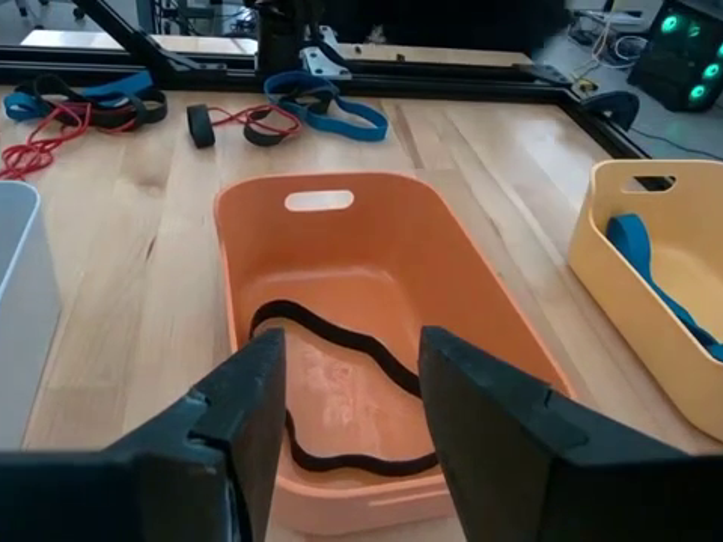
50cm forward along the gripper axis — would that still leave it short of the red-orange plastic tub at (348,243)? Return a boolean.
false
How far away is the yellow basket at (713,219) from the hand's fingertips (centimeters)? Digits only.
42.4
